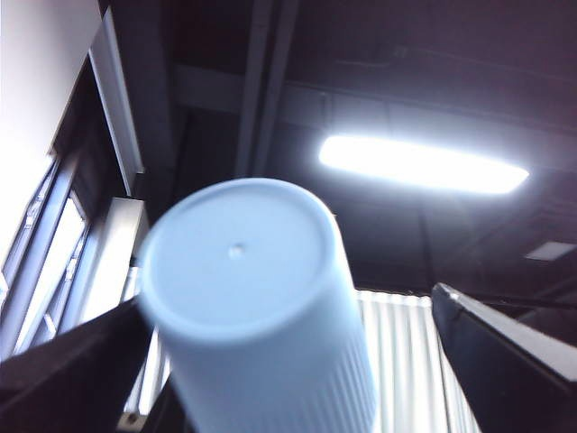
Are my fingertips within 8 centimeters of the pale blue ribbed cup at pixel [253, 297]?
yes

